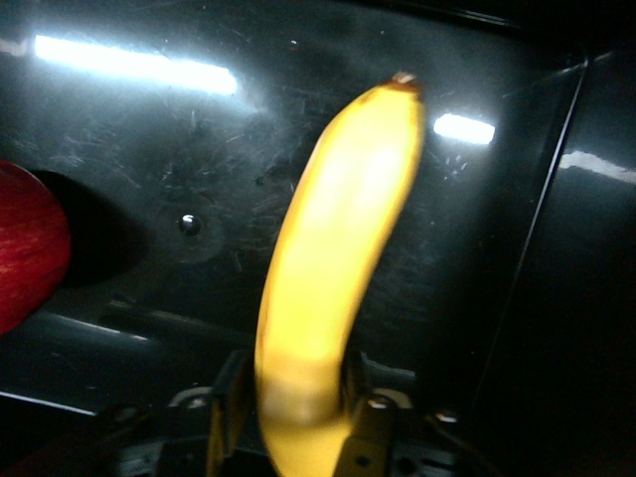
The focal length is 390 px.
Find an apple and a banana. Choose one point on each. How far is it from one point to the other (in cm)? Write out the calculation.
Apple: pixel (34, 226), depth ≈ 14.0 cm
Banana: pixel (356, 181), depth ≈ 12.2 cm
Difference across the image ≈ 11.7 cm
Depth difference = 14.0 - 12.2 = 1.8 cm
Straight-line distance = √(difference across the image² + depth difference²) = √(11.7² + 1.8²) = 11.8 cm
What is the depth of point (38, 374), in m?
0.19
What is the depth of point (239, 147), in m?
0.17
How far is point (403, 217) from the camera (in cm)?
16.6
